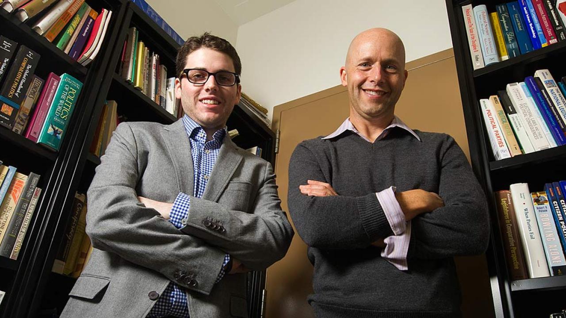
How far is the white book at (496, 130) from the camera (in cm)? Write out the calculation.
Opposite edges: (483, 98), (503, 159)
Physical span ≈ 22.4 cm
Apparent span = sqrt((503 - 483)^2 + (159 - 98)^2) = 64 px
Focal length ≈ 400 px
Depth = focal length * physical span / apparent span = 400 * 22.4 / 64 = 140.0 cm
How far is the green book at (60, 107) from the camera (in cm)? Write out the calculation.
Opposite edges: (72, 77), (46, 147)
Physical span ≈ 25.2 cm
Apparent span = sqrt((72 - 46)^2 + (147 - 77)^2) = 75 px
Depth = focal length * physical span / apparent span = 400 * 25.2 / 75 = 134.4 cm
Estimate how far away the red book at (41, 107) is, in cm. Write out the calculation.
Opposite edges: (55, 74), (30, 139)
Physical span ≈ 23.3 cm
Apparent span = sqrt((55 - 30)^2 + (139 - 74)^2) = 70 px
Depth = focal length * physical span / apparent span = 400 * 23.3 / 70 = 133.1 cm
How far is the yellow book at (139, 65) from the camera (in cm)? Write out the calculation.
Opposite edges: (141, 41), (138, 88)
Physical span ≈ 20.3 cm
Apparent span = sqrt((141 - 138)^2 + (88 - 41)^2) = 47 px
Depth = focal length * physical span / apparent span = 400 * 20.3 / 47 = 172.8 cm
